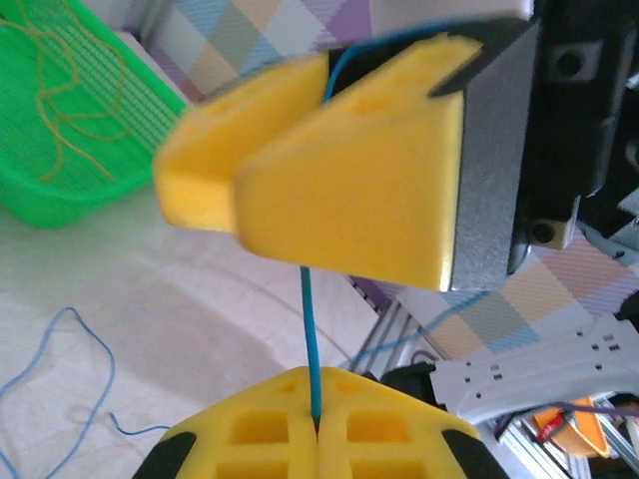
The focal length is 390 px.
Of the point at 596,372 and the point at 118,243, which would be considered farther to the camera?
the point at 118,243

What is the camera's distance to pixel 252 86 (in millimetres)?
107

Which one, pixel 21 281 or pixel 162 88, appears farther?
pixel 162 88

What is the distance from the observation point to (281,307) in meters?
0.564

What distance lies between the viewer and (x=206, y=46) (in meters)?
0.756

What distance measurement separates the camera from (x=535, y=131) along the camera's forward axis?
0.342 feet

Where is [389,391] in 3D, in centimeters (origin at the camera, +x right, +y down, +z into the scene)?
(1.5, 3.0, 7.7)

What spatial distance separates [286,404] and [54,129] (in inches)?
21.74

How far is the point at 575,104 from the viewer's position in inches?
3.91

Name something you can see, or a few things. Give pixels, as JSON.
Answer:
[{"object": "yellow cable", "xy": [60, 116]}, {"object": "thin blue cable", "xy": [307, 329]}]

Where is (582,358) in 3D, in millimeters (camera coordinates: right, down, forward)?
(251, 110, 363)

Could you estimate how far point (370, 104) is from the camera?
67 mm

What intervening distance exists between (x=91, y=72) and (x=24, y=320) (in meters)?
0.359

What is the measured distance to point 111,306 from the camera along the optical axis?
409 mm

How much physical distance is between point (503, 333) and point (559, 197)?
27.03 inches

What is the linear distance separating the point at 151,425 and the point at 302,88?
1.219ft

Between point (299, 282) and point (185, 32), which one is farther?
point (185, 32)

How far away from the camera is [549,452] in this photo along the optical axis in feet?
2.469
